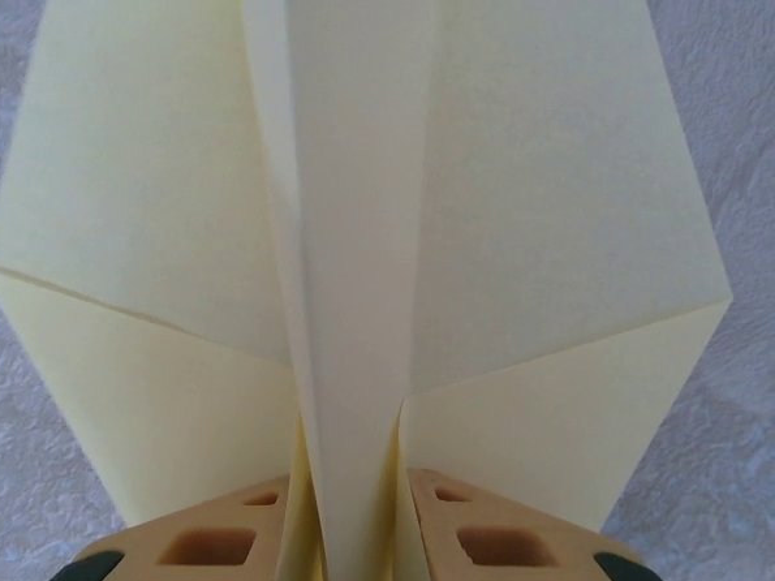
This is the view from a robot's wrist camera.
1. Is the gripper pointing at the paper plane at (528, 196) tightly enough, meaning within 3 cm?
Options: No | Yes
No
2. How far away along the pointing direction is the paper plane at (528, 196) from the gripper fingertips?
Options: 1 cm | 2 cm
2 cm
